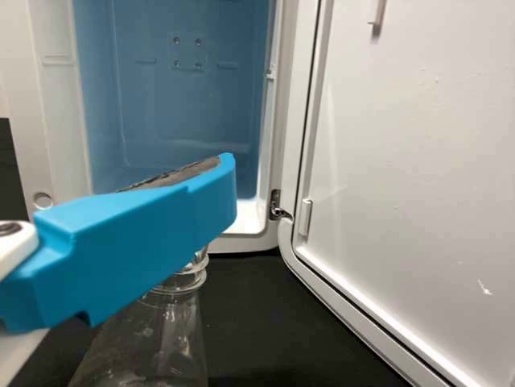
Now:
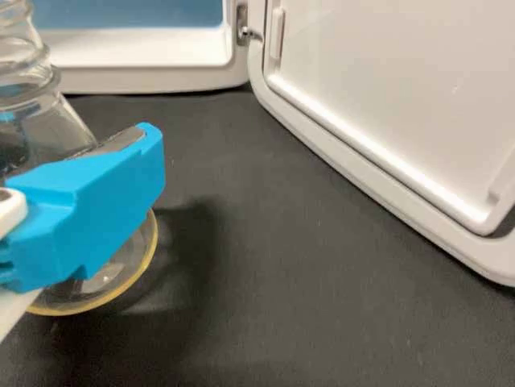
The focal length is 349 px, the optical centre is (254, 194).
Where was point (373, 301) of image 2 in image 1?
out of view
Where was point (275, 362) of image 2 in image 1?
out of view
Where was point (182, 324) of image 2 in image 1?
out of view
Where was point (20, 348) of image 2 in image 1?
out of view
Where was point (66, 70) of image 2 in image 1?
hidden
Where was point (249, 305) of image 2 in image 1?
out of view
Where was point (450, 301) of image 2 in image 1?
out of view
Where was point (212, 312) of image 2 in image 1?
out of view
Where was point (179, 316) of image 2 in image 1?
out of view
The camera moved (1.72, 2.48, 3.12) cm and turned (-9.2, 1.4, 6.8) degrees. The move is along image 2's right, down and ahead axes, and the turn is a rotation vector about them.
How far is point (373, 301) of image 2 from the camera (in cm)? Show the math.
In image 1: out of view, so can't triangulate
Depth ~ 18.7 cm
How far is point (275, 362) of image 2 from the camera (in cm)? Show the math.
In image 1: out of view, so can't triangulate
Depth ~ 16.3 cm
